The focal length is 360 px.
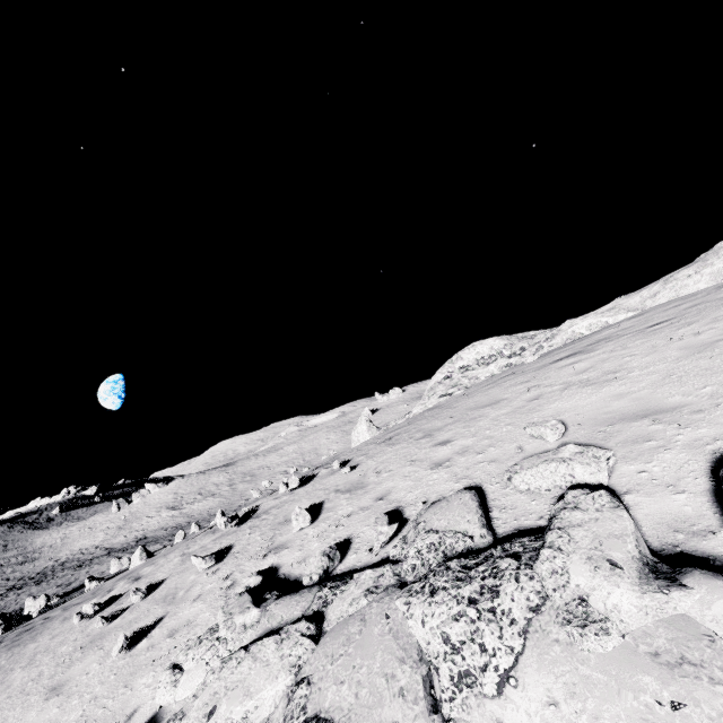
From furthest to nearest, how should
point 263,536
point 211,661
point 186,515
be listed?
point 186,515, point 263,536, point 211,661

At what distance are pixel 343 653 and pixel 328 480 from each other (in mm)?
6671

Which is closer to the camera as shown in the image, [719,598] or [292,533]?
[719,598]

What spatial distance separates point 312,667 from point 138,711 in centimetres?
313

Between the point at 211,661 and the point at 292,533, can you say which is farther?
the point at 292,533

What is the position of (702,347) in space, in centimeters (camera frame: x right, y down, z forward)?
(633, -26, 672)

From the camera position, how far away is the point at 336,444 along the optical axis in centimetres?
6844

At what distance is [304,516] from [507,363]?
11546 millimetres

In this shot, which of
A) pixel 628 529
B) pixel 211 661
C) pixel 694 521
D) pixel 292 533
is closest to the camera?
pixel 628 529

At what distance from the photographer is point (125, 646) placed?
20.3ft

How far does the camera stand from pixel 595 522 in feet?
11.4

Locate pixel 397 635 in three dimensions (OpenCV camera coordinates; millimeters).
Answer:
(340, 2620, 3457)

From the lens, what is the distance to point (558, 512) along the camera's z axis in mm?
3807

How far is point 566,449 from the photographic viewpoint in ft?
16.3

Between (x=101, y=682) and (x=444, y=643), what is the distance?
241 inches

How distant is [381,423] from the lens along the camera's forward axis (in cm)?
7031

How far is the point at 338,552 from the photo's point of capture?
577 centimetres

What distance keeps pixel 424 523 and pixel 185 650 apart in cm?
367

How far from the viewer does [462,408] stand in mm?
10398

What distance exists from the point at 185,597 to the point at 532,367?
1094 cm

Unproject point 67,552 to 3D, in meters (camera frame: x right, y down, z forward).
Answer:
(-46.91, 30.52, 57.62)

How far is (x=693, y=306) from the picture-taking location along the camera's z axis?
9.58 metres

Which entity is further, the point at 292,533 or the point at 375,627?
the point at 292,533
